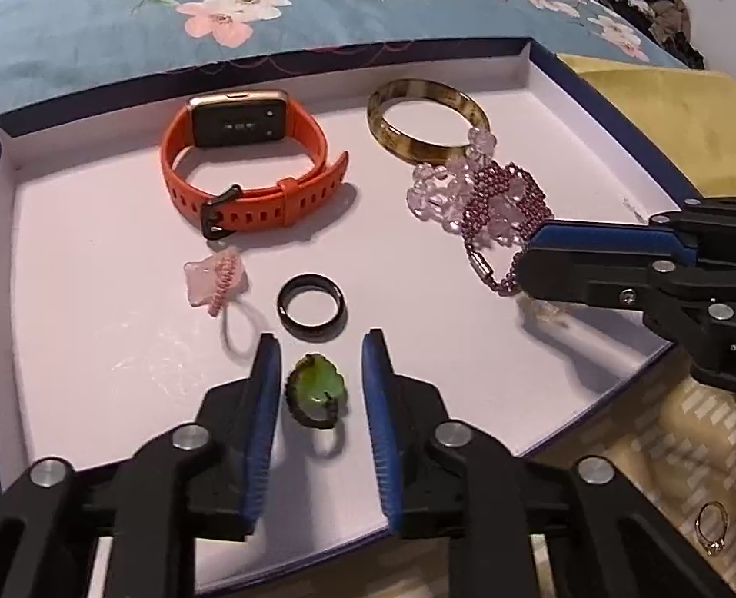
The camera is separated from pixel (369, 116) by 8 inches.
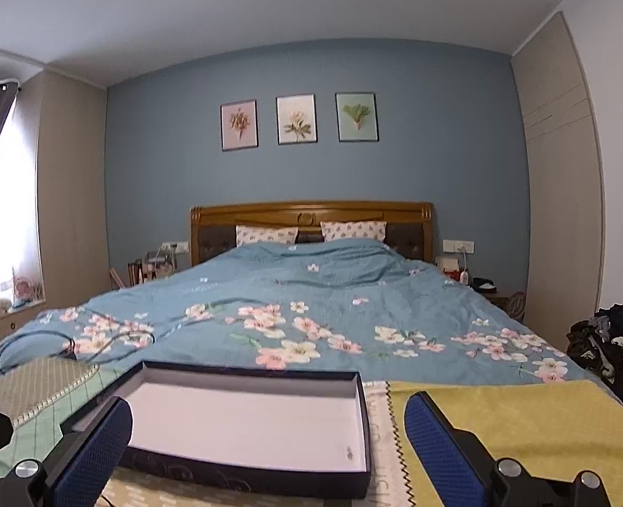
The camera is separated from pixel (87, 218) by 97 inches.
